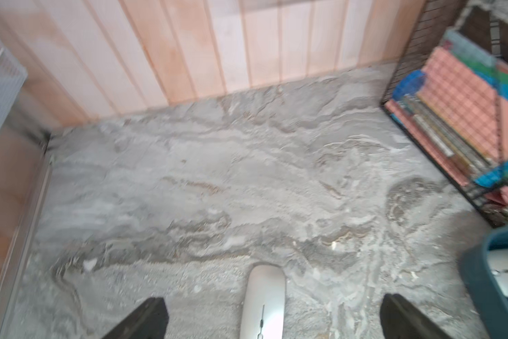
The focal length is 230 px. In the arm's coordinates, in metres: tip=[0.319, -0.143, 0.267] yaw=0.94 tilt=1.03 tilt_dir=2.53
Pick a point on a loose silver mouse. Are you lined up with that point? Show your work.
Loose silver mouse: at (263, 314)
Spot straight below the gripper: (278, 320)
Error right in the image ≈ -0.019 m
Error up in the image ≈ 0.006 m
Image right, in the arm's axes = (cos(yaw), sin(yaw)) = (cos(0.94), sin(0.94)) = (0.590, 0.808)
Image up, in the arm's axes = (-sin(yaw), cos(yaw)) = (-0.808, 0.590)
Move = error right × image right + error up × image up = -0.019 × (0.590, 0.808) + 0.006 × (-0.808, 0.590) = (-0.016, -0.012) m
New position = tip + move = (0.319, -0.143) + (-0.016, -0.012) = (0.303, -0.155) m
Length of the move = √((-0.016)² + (-0.012)²) = 0.02000 m
Lined up (within 0.02 m)? 0.02000 ≥ 0.02, so no
